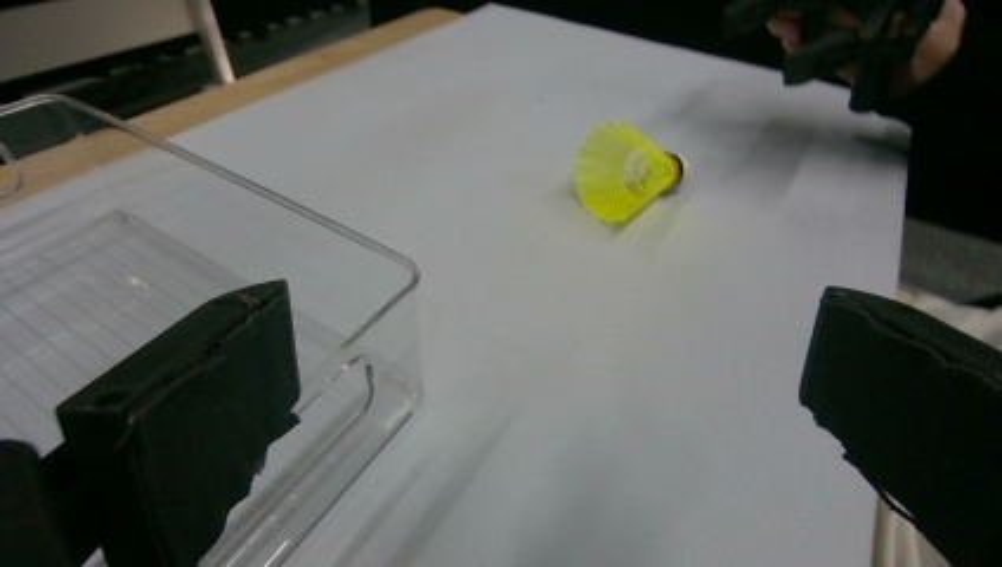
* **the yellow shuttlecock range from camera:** 349mm.
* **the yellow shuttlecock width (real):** 60mm.
